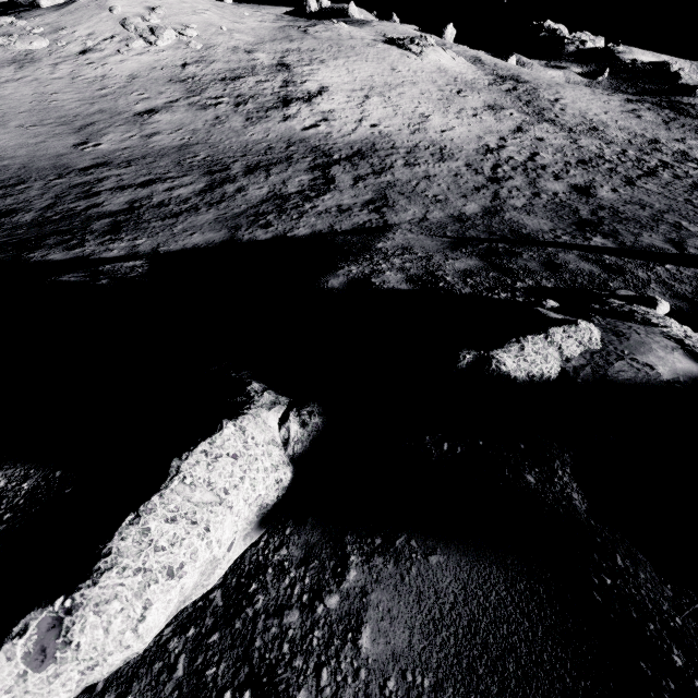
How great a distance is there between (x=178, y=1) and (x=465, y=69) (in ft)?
89.6

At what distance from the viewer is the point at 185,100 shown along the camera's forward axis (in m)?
18.0

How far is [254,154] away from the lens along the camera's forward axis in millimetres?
13906

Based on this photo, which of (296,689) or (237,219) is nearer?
(296,689)

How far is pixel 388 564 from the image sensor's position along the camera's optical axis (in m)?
1.47

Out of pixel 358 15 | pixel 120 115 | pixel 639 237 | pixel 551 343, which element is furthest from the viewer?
pixel 358 15

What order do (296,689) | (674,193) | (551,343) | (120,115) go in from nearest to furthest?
(296,689) → (551,343) → (674,193) → (120,115)

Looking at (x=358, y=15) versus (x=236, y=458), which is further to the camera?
(x=358, y=15)

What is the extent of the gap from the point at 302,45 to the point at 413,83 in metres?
9.88

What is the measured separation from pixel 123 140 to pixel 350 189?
1011 cm

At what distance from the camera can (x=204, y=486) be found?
3.54ft

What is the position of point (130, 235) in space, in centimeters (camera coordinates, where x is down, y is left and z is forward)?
(-266, 510, 813)

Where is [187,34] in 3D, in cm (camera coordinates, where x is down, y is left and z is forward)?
(-2179, 1122, 2417)

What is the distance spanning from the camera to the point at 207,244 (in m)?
7.84

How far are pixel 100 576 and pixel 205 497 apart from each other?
30cm

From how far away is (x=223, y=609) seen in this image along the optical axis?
4.24ft

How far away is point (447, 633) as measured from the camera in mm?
1246

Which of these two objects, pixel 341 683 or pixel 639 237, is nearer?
pixel 341 683

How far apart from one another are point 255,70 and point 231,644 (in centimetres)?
2965

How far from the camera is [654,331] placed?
9.57 ft

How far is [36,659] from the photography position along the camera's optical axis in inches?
28.2

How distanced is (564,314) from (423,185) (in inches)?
420

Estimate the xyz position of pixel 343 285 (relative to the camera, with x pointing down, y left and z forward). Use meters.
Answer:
(-0.88, 0.08, 4.82)
